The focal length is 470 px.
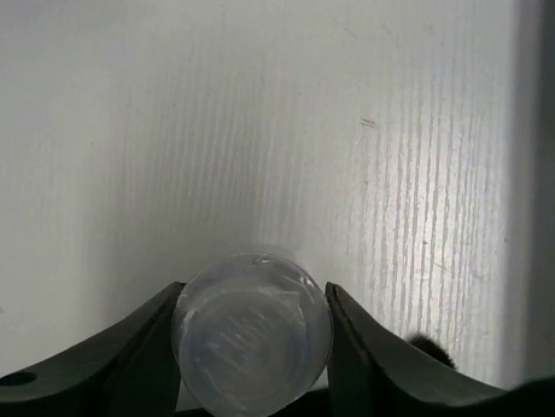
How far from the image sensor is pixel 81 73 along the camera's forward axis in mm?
223

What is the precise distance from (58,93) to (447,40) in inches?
6.98

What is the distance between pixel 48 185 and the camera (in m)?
0.221

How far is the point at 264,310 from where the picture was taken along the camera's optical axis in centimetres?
11.7

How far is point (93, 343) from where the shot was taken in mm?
93

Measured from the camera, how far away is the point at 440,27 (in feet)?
0.688

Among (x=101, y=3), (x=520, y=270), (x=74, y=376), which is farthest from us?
(x=101, y=3)

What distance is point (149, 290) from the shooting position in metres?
0.214

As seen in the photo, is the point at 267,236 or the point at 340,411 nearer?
the point at 340,411

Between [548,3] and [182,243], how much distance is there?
0.189 meters

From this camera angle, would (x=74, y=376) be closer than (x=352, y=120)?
Yes

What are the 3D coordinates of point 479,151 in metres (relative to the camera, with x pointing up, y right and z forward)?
(0.024, 0.087, 0.205)

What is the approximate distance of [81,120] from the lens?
221 mm

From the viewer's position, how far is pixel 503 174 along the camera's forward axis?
0.203m

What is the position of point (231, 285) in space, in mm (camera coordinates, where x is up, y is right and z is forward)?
(-20, -12, 119)

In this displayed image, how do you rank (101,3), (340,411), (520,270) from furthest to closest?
1. (101,3)
2. (520,270)
3. (340,411)

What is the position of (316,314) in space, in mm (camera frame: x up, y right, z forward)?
(-28, 10, 122)

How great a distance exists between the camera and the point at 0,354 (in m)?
0.218

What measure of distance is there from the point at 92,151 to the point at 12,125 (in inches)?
1.64

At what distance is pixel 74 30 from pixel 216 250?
12.2 centimetres

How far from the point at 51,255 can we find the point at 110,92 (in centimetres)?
8.1

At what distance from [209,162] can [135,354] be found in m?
0.135
